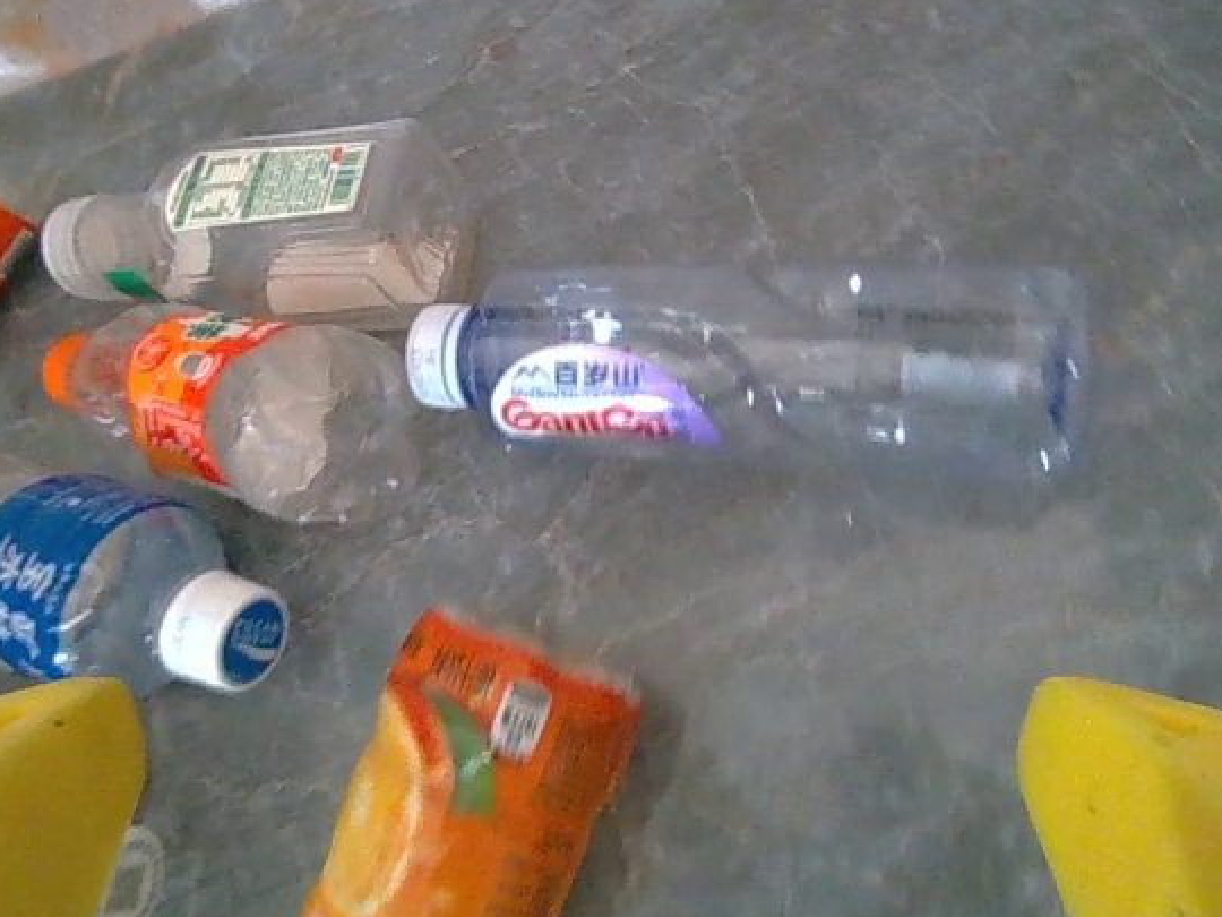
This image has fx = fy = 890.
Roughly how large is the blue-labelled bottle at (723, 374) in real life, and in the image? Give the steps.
True size ≈ 18.3 cm
Endpoints: (410, 374), (1087, 374)
Size in pixels = 1087 - 410 = 677 px
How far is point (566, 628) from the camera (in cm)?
26.1
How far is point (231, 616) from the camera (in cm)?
24.4
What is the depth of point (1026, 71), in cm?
28.6
